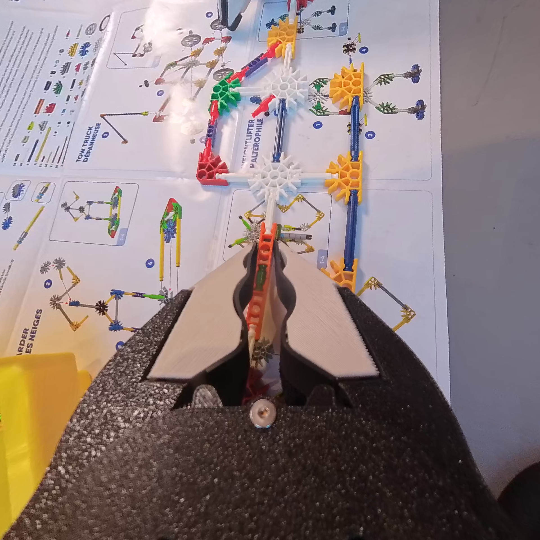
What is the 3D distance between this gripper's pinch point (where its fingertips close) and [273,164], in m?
0.061

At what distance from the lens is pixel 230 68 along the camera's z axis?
19.3cm

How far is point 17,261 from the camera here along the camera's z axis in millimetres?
177

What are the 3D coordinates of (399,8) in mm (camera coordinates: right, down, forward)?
(103, -209, 181)

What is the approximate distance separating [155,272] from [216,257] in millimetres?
45

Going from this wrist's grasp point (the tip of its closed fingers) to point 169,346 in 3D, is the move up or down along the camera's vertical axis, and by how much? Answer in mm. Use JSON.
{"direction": "down", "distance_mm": 39}

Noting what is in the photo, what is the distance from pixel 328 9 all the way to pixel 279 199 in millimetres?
178

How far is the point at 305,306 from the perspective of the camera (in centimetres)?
8.8

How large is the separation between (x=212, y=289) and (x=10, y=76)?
0.333 meters

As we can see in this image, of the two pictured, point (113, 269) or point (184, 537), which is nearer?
point (184, 537)

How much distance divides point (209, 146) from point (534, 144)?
8.51 inches

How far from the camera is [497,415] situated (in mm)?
117

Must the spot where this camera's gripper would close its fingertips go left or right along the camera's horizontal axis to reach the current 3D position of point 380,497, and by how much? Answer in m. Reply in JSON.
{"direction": "right", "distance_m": 0.020}

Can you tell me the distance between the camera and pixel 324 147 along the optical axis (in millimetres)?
165

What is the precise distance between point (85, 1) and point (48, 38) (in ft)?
0.178

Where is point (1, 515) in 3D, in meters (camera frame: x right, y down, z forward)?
(-0.161, 0.147, 0.136)

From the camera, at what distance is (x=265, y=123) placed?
0.580 feet

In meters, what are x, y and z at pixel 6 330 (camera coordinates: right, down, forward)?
(-0.192, 0.044, 0.165)

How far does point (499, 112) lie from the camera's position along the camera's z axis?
0.152m

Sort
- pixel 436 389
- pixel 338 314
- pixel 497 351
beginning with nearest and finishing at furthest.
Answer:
pixel 436 389 < pixel 338 314 < pixel 497 351

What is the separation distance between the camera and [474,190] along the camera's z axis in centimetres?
14.3

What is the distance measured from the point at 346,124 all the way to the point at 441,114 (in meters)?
0.063

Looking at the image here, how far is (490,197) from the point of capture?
14.1 centimetres

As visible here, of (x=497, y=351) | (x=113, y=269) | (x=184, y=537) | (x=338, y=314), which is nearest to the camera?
(x=184, y=537)

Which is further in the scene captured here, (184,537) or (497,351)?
(497,351)

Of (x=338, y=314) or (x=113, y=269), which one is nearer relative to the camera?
(x=338, y=314)

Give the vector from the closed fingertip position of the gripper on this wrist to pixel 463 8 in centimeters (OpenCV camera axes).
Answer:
(14.8, -18.5, 2.0)
